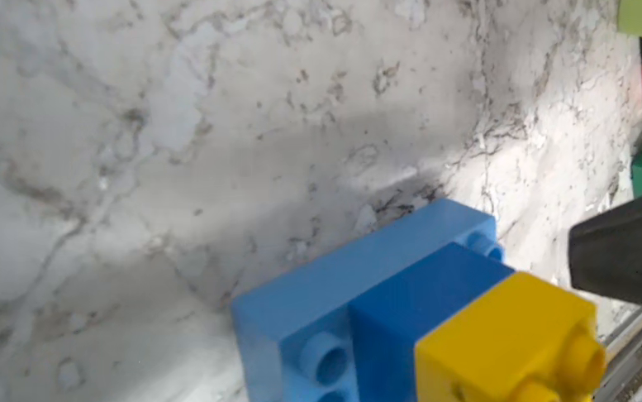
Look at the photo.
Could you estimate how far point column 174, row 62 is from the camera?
11 cm
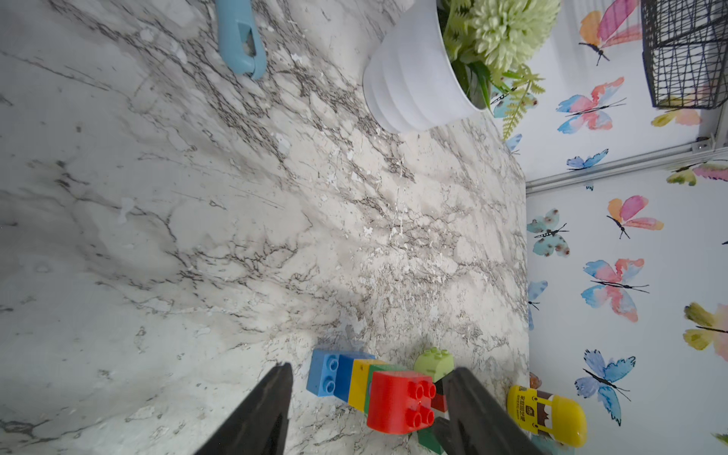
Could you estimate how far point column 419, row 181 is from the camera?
39 cm
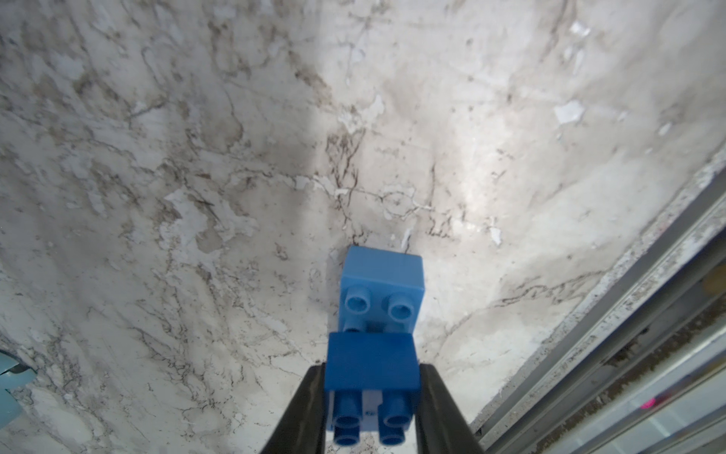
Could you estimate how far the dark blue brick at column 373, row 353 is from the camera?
9 cm
